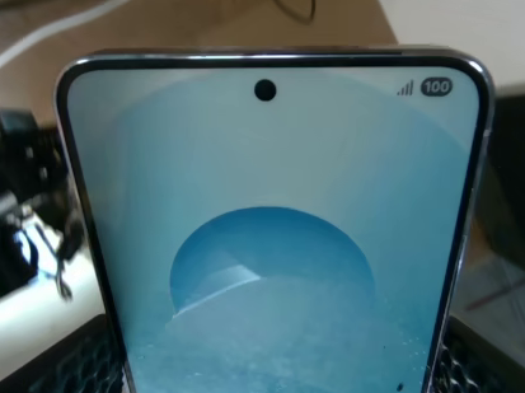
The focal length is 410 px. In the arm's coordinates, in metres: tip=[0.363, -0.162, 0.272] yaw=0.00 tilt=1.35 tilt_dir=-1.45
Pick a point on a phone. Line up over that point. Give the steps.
Phone: at (280, 284)
Where the gripper would land: (266, 340)
Error right in the picture ≈ 0.011 m
Error up in the picture ≈ 0.011 m
Picture right, in the arm's axes = (cos(yaw), sin(yaw)) = (cos(0.00), sin(0.00)) = (1.000, 0.000)
Picture up, in the arm's axes = (-sin(yaw), cos(yaw)) = (0.000, 1.000)
Move = error right · picture right + error up · picture up = 0.011 · (1.000, 0.000) + 0.011 · (0.000, 1.000) = (0.011, 0.011) m
New position = tip + move = (0.363, -0.162) + (0.011, 0.011) = (0.374, -0.151) m
Length of the move = √(0.011² + 0.011²) = 0.016 m
Lined up before the move (within 0.02 m)? 0.016 < 0.02, so yes
